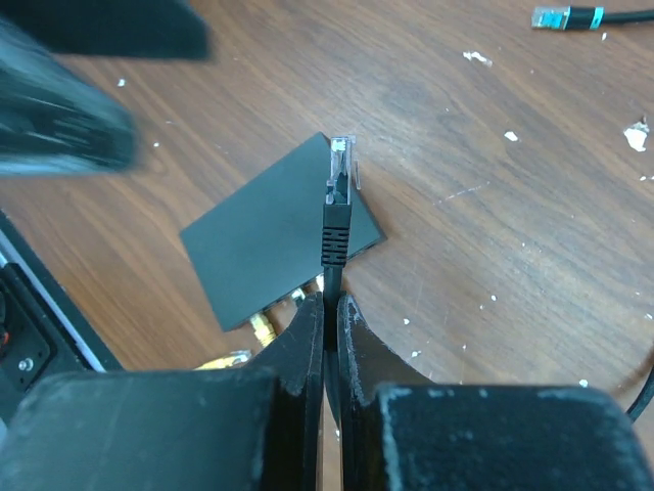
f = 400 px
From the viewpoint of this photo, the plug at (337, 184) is 5.2 in away.
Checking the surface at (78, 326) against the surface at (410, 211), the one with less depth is the surface at (410, 211).
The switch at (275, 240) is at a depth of 13.0 in.
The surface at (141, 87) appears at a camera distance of 16.5 in.
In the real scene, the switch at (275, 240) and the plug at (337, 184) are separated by 8.1 in, point to point.
